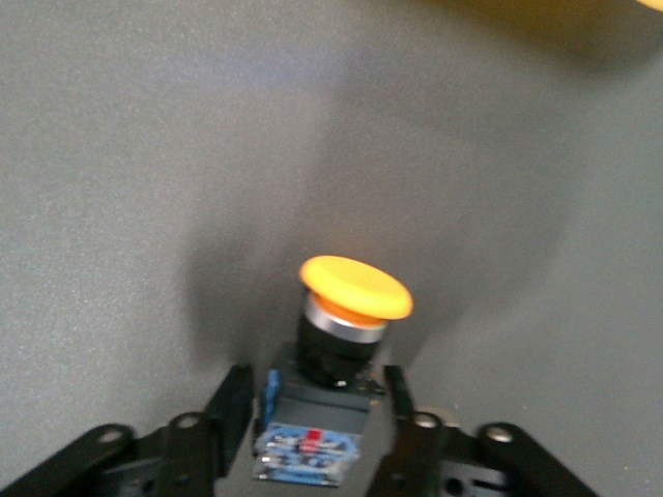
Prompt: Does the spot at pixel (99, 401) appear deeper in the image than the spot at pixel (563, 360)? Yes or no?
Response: no

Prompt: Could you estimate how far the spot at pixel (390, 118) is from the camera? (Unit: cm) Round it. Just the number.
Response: 15

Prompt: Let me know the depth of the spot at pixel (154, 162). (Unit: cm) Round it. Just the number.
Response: 13

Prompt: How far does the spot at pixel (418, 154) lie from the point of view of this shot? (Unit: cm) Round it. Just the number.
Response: 15

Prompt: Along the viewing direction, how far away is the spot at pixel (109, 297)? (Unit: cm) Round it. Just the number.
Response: 14

